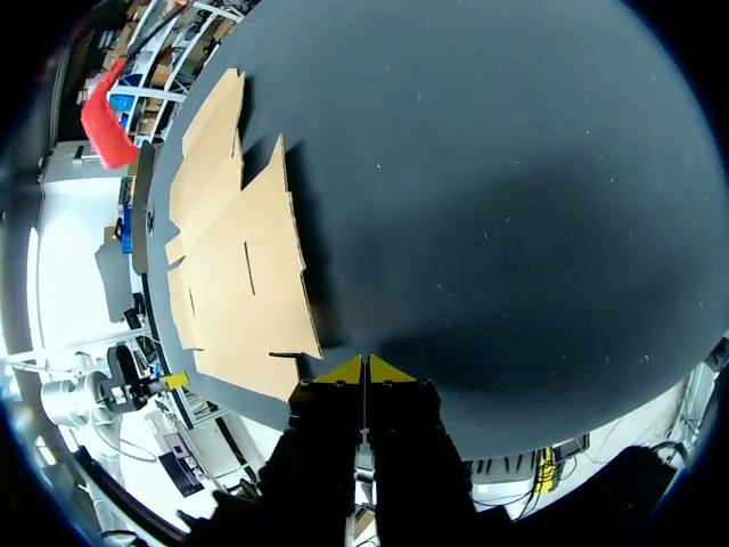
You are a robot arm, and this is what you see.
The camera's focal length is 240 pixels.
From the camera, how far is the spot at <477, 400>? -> about 3.8 inches
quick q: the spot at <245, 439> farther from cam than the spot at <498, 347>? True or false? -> true
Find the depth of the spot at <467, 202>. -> about 3.7 inches
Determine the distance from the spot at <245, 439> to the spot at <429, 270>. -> about 127.2 inches
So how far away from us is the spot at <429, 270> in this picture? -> about 4.2 inches
